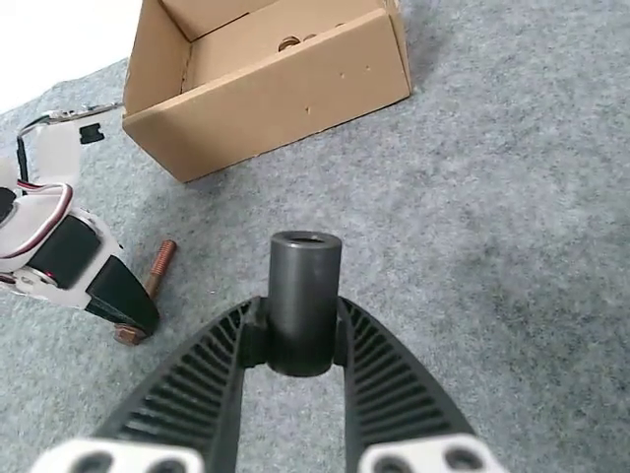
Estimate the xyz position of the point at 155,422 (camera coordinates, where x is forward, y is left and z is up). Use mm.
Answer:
(81, 31, -34)

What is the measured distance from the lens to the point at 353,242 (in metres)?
0.27

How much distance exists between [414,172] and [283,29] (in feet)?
0.68

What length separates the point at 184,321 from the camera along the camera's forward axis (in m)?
0.28

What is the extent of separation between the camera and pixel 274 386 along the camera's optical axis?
24.1 centimetres

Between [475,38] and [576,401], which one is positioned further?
[475,38]

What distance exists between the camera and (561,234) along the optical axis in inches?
8.86

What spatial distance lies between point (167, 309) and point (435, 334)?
173 mm

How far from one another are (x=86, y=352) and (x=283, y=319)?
24.3 cm

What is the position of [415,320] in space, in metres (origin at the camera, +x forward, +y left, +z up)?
(0.231, -0.048, -0.044)

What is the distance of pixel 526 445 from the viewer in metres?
0.19

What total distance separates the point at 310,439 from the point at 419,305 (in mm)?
87

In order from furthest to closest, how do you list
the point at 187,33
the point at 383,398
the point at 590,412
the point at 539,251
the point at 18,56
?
the point at 18,56 > the point at 187,33 > the point at 539,251 > the point at 590,412 > the point at 383,398

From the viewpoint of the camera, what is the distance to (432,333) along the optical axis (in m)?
0.22

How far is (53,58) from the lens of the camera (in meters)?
0.47

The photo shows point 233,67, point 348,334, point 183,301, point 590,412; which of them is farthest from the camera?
point 233,67

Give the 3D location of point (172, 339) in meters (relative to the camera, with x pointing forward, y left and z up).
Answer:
(0.279, 0.095, -0.064)

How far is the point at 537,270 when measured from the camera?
0.22 metres

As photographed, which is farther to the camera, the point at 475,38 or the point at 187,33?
the point at 187,33

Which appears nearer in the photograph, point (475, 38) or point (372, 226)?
point (372, 226)

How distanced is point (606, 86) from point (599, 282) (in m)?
0.12

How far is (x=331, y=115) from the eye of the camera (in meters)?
0.30

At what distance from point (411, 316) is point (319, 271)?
130 millimetres
